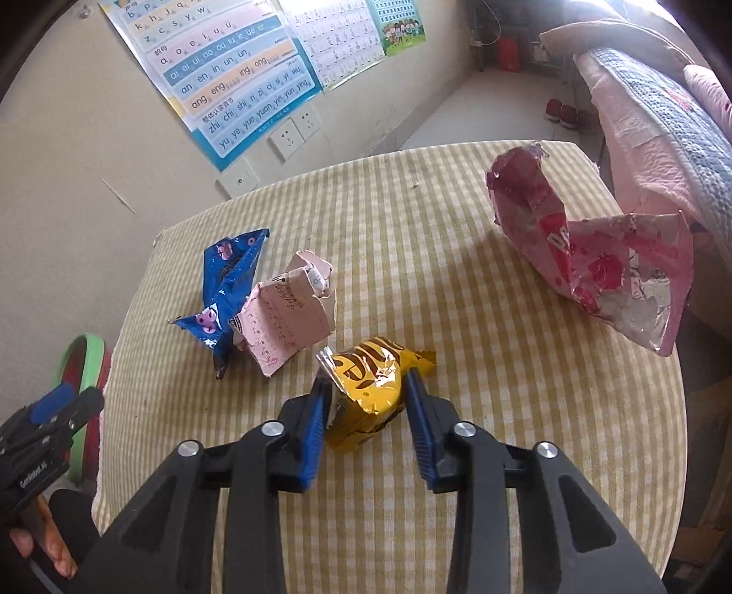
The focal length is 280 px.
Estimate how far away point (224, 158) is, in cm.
51.2
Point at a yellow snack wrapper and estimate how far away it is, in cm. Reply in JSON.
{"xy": [366, 393], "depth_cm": 10.1}
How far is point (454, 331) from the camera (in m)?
0.148
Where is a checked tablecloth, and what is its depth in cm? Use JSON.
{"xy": [458, 320], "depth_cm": 15.0}
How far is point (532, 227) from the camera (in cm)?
12.1
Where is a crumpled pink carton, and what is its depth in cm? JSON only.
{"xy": [288, 315], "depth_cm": 15.5}
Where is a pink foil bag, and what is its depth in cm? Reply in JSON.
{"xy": [595, 261], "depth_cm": 11.7}
